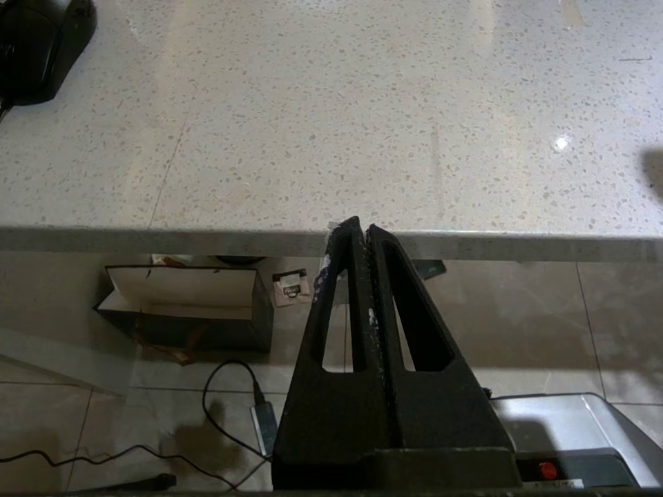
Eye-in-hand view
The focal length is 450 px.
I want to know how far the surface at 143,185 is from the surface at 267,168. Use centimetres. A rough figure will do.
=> 9 centimetres
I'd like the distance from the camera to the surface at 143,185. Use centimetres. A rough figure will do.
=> 32 centimetres
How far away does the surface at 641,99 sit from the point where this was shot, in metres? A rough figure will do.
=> 0.33 metres
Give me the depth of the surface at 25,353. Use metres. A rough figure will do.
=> 0.77 metres
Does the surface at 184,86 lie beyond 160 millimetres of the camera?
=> Yes
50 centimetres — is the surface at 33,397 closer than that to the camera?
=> No
